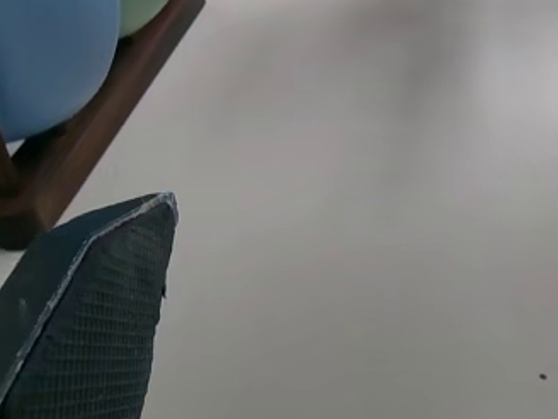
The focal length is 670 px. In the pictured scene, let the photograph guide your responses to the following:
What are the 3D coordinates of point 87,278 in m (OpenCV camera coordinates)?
(-0.020, 0.007, 0.076)

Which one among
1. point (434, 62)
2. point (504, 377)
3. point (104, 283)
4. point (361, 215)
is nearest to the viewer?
point (104, 283)

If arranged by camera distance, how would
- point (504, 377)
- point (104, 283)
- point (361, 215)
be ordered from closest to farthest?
1. point (104, 283)
2. point (504, 377)
3. point (361, 215)

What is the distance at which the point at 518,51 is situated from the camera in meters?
0.362

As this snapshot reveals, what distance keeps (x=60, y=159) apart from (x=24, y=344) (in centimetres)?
24.0

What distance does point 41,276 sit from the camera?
74 millimetres

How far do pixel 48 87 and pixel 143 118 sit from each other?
0.094 meters

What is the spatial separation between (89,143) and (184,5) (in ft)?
0.394

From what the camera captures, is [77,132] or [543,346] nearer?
[543,346]

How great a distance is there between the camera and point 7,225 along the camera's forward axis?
10.67 inches

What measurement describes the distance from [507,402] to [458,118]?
6.03 inches

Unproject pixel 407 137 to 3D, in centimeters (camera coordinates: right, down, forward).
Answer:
(6.1, -3.4, 31.5)

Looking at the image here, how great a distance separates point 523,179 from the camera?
11.35 inches

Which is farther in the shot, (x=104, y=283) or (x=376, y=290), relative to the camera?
(x=376, y=290)

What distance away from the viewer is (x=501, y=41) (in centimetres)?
37.0

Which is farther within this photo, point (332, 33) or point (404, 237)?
point (332, 33)

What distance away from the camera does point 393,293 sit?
0.248m

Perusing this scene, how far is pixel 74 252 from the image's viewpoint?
0.252 feet

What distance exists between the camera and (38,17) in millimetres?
222

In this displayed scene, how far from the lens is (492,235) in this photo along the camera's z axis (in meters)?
0.266

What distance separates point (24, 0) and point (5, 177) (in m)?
0.078

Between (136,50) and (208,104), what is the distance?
4.8cm

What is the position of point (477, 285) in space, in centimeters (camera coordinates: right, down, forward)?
(7.4, 2.8, 24.8)
